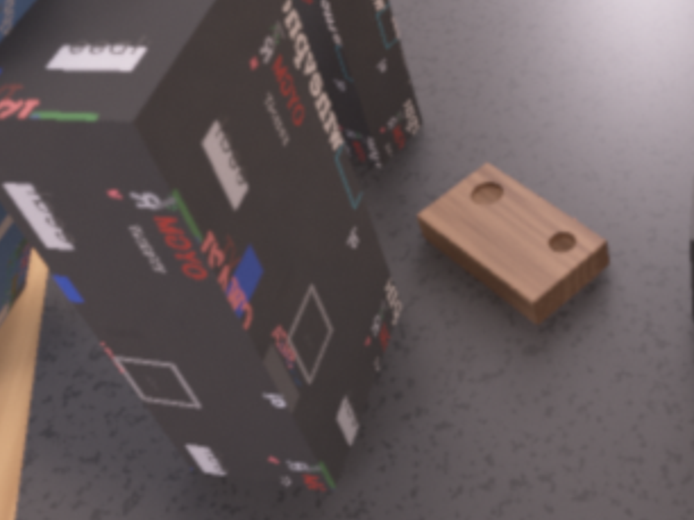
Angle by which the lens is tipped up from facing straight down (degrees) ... 44 deg
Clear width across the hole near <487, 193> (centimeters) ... 1.2 centimetres
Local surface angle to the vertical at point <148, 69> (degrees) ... 90 deg
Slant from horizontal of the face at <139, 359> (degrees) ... 90 deg
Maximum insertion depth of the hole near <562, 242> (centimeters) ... 0.4 centimetres
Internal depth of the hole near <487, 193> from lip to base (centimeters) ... 0.3 centimetres
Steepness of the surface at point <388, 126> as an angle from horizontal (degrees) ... 90 deg
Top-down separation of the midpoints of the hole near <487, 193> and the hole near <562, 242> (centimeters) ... 3.9 centimetres
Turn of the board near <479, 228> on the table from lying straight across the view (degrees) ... 54 deg
